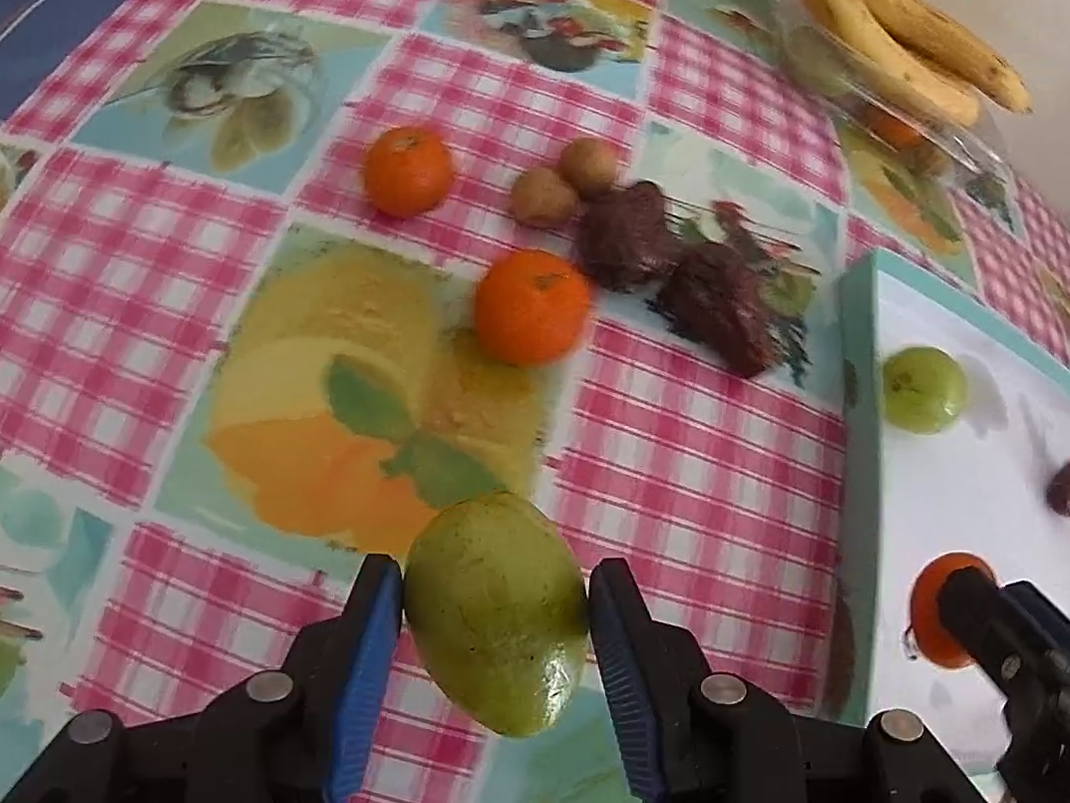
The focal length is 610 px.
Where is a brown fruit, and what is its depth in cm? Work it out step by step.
Position in the image: (540, 200)
Endpoints: (511, 193), (577, 202)
Apparent size = sqrt((577 - 511)**2 + (202 - 193)**2) = 67 px
Actual size ~ 2.5 cm
Depth = focal length * actual size / apparent size = 610 * 2.5 / 67 = 22.8 cm
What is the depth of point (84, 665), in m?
0.144
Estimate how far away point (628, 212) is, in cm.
20.7
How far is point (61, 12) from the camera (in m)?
0.232
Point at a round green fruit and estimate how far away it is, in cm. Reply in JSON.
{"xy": [497, 605], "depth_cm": 11.0}
